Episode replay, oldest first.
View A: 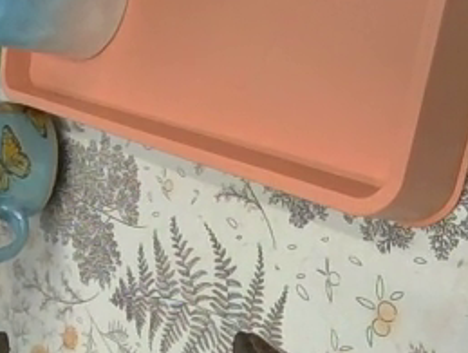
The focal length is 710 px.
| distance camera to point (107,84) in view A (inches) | 17.9 |
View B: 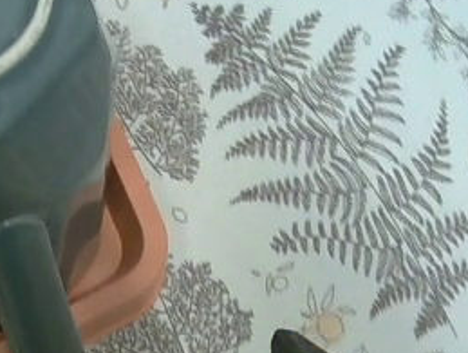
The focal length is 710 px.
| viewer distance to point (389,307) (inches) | 10.9 |
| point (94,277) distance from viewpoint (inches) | 9.0 |
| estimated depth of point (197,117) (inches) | 11.0 |
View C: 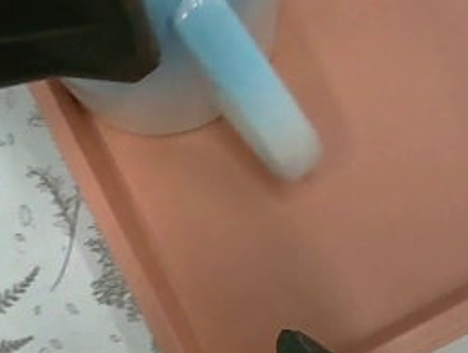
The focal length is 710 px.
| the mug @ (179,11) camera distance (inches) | 7.4 |
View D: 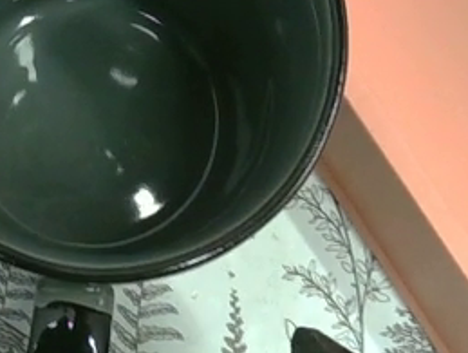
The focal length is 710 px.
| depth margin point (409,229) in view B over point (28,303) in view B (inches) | 5.6 |
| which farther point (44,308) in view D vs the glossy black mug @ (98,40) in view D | glossy black mug @ (98,40) in view D |
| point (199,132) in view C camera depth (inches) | 10.6 |
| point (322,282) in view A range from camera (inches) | 13.9 |
